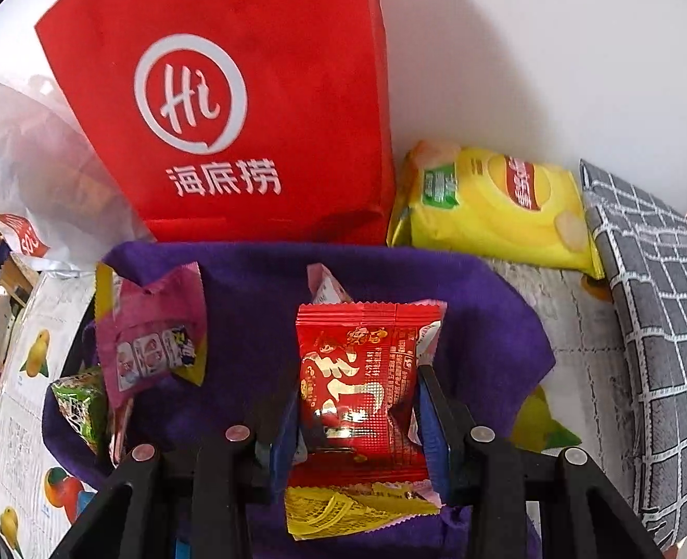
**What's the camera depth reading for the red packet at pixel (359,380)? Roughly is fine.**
roughly 10 cm

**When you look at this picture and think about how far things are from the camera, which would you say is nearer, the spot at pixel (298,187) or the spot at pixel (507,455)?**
the spot at pixel (507,455)

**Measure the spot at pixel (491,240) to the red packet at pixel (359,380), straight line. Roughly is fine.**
roughly 17 cm

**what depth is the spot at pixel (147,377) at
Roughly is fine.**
roughly 17 cm

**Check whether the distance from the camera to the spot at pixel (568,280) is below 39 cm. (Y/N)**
Y

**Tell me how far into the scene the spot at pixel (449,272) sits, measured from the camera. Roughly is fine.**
roughly 20 cm

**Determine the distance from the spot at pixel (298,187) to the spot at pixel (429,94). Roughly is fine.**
roughly 16 cm

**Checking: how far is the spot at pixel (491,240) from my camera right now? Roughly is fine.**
roughly 22 cm

